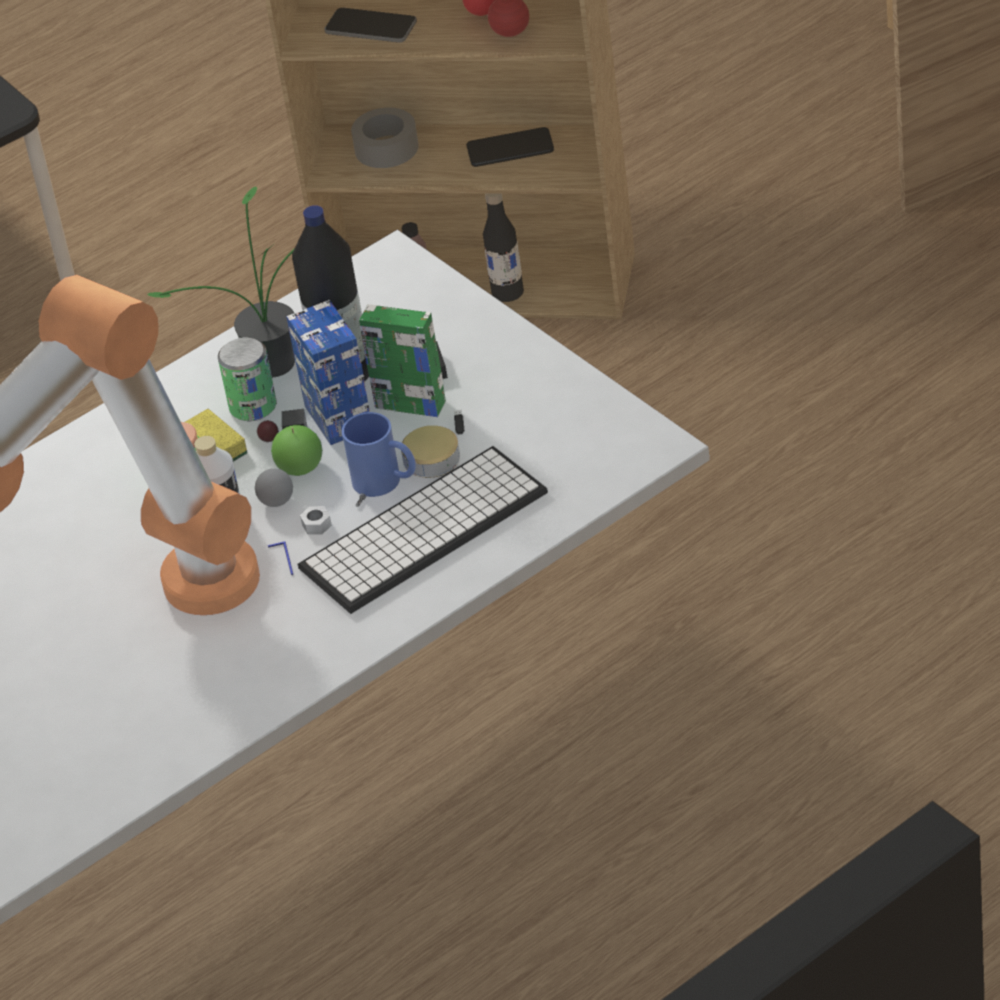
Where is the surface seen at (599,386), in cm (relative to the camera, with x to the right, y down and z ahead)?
(14.9, -17.0, 519.3)

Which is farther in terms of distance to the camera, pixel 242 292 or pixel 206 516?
pixel 242 292

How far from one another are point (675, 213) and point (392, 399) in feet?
4.611

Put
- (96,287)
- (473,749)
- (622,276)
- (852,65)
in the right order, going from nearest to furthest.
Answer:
1. (96,287)
2. (473,749)
3. (622,276)
4. (852,65)

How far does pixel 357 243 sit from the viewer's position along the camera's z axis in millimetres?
6464

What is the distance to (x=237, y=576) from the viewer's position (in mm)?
4926

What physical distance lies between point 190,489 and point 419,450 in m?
0.433

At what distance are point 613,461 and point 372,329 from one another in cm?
40.6

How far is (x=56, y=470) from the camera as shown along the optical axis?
204.42 inches

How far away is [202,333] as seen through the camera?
6346 mm

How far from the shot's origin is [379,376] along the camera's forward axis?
5.162 metres

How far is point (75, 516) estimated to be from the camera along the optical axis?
16.770ft

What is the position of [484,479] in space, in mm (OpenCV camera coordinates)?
(-23, -30, 5044)

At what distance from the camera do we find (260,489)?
504.4 centimetres

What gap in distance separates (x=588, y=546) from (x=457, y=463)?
0.762m

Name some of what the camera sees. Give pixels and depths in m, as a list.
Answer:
- mug [373,454]: 5.013 m
- nut [315,515]: 5.040 m

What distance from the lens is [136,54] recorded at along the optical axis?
702.8cm

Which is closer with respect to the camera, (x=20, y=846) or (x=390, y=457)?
(x=20, y=846)
